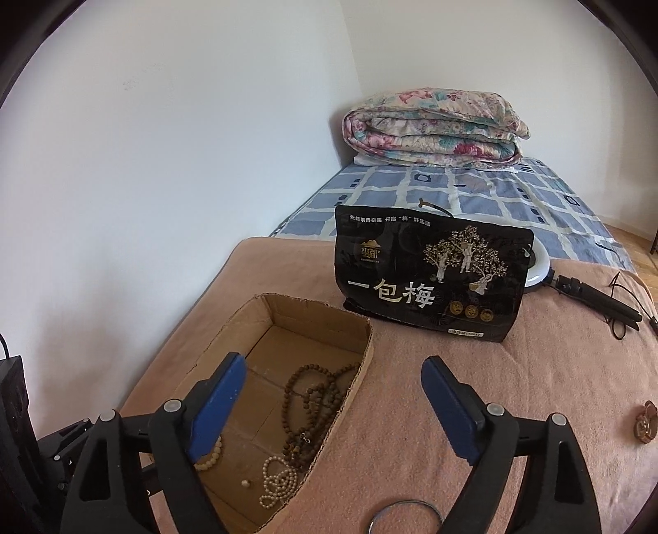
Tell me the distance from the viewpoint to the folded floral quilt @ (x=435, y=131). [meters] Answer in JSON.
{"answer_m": 0.762}
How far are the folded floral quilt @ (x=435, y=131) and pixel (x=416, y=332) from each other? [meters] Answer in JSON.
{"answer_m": 0.830}
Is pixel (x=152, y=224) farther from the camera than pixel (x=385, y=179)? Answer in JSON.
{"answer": false}
